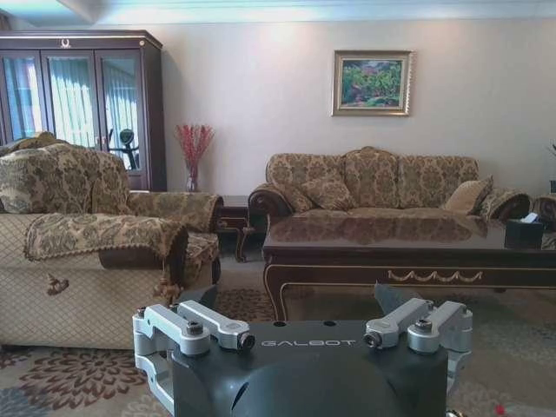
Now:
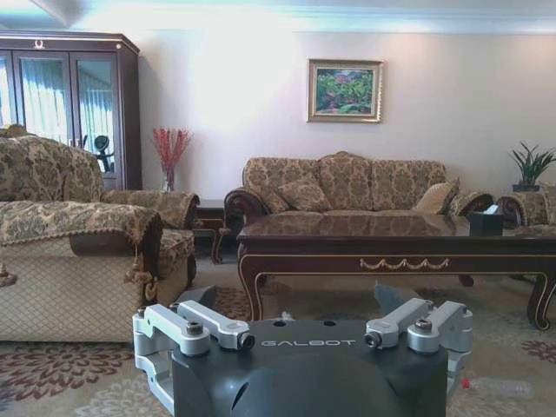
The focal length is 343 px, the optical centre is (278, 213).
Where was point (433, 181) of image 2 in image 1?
[463, 178]
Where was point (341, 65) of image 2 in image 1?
[368, 56]
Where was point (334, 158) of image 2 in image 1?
[359, 154]
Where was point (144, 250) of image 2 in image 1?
[171, 262]
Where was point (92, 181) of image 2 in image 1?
[119, 184]
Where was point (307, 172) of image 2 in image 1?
[332, 168]
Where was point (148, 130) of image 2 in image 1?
[171, 126]
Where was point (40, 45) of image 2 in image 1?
[66, 44]
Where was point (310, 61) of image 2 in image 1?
[336, 52]
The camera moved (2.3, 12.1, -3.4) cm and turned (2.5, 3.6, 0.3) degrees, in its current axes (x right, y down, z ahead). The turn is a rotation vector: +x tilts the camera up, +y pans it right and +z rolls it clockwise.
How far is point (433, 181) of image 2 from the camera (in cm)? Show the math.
Same point in image 1: (463, 178)
Lens distortion: small
Corrected for the turn = (463, 178) rotated by (-2.5, -3.6, -0.3) degrees = (435, 193)
Disparity in y = 193 − 181 = 12 px
Pixels from centre = 193 − 213 = -20 px
Depth = (focal length × move down − pixels from centre × move ahead) ÷ disparity = (343 × 12.1 − (-20) × (-3.4)) ÷ 12 = (4150.3 − 68) ÷ 12 = 4082.3 ÷ 12 = 340.2 cm
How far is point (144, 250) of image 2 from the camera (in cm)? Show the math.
Same point in image 1: (171, 262)
Lens distortion: small
Corrected for the turn = (171, 262) rotated by (-2.5, -3.6, -0.3) degrees = (146, 279)
Disparity in y = 279 − 250 = 29 px
Pixels from centre = 279 − 213 = 66 px
Depth = (focal length × move down − pixels from centre × move ahead) ÷ disparity = (343 × 12.1 − 66 × (-3.4)) ÷ 29 = (4150.3 − (-224.4)) ÷ 29 = 4374.7 ÷ 29 = 150.9 cm
